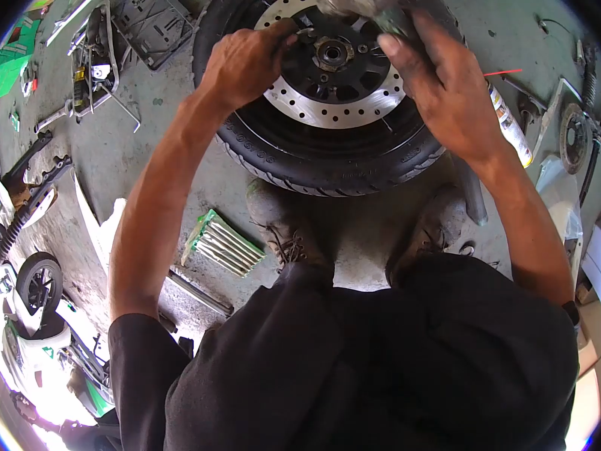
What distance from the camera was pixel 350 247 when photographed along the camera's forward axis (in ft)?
1.724

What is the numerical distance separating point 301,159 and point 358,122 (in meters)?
0.103

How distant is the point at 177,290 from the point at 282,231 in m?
0.505

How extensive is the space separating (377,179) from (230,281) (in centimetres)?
48.8

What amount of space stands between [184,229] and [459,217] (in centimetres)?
64.2

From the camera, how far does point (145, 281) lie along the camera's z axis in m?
0.197

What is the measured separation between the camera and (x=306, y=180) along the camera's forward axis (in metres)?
0.350

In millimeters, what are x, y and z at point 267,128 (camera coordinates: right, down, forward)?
(-49, -146, 321)

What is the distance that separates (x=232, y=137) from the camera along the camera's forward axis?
31.9 cm

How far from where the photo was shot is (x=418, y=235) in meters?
0.427

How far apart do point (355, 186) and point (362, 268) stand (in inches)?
10.91

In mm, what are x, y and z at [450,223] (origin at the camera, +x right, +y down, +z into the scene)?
(303, -6, 395)

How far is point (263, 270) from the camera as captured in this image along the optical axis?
58.4cm

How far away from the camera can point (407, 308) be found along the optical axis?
53.0 centimetres

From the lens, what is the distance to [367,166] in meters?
0.330

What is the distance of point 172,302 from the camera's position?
2.395ft

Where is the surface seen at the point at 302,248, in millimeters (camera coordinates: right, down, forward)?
(4, 43, 426)

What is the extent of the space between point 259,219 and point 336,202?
0.157 metres
